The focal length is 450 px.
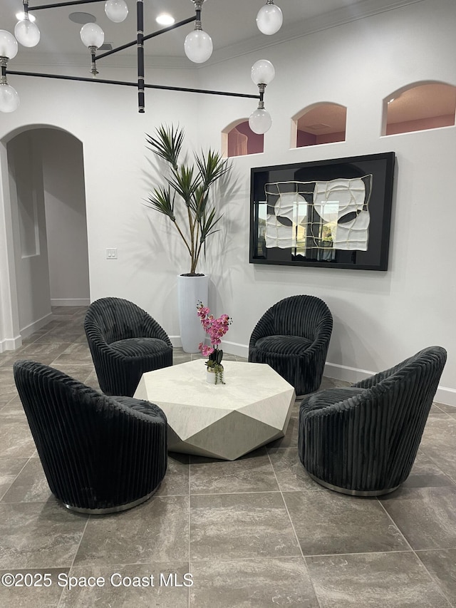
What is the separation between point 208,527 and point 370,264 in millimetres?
2694

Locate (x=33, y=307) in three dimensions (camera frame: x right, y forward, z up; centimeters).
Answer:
(-271, 621, -5)

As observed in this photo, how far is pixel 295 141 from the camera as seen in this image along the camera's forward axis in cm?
450

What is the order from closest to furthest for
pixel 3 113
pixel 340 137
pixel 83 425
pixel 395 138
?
1. pixel 83 425
2. pixel 395 138
3. pixel 3 113
4. pixel 340 137

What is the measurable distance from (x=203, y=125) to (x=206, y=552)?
4430 mm

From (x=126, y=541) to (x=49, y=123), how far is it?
457cm

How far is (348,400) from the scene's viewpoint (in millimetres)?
2311

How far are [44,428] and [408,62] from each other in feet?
12.4

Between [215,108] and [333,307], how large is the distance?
2574 millimetres

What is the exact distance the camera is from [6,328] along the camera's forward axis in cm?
529

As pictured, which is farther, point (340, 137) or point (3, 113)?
point (340, 137)

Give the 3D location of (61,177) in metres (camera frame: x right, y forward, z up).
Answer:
(-2.93, 7.85, 2.22)

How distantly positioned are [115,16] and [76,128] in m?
2.93

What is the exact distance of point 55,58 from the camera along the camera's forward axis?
16.1 feet

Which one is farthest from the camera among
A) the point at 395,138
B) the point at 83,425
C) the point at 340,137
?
the point at 340,137

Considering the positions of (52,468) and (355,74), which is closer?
(52,468)

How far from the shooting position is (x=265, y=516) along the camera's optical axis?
2266 millimetres

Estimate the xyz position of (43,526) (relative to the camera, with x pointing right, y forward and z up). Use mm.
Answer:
(-899, 2166, -1081)

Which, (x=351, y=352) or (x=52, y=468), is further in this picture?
(x=351, y=352)

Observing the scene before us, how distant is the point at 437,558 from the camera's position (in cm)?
196

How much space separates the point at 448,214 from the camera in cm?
356

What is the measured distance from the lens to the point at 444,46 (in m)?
3.43

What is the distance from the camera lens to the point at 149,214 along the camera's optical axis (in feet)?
17.1
